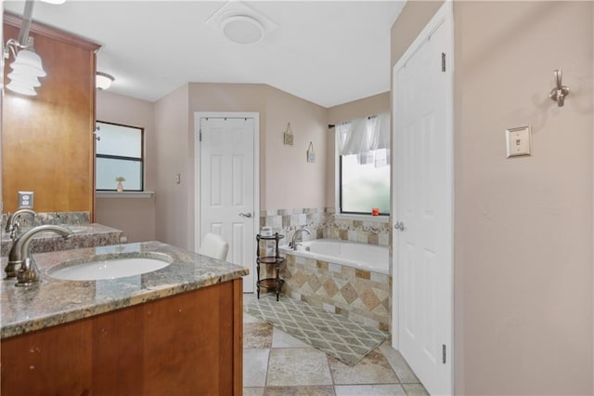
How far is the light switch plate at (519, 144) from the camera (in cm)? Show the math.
Endpoints: (517, 127), (517, 157)
Real size ~ 10.8 cm
Apparent size = 157 - 127 = 30 px
Focal length ~ 280 px
Depth = focal length * real size / apparent size = 280 * 10.8 / 30 = 100.8 cm
